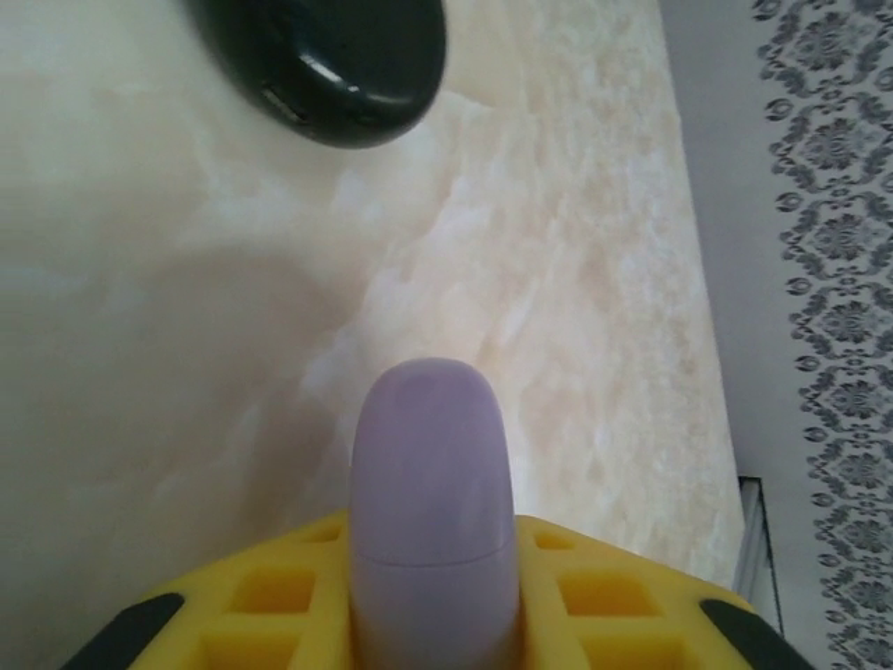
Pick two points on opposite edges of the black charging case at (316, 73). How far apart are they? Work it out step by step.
True size ≈ 3.9 cm
Edge pixels: (223, 73), (443, 73)
Size in pixels = 443 − 223 = 220 px
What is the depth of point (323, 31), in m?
0.082
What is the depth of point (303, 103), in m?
0.087
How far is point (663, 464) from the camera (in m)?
0.256
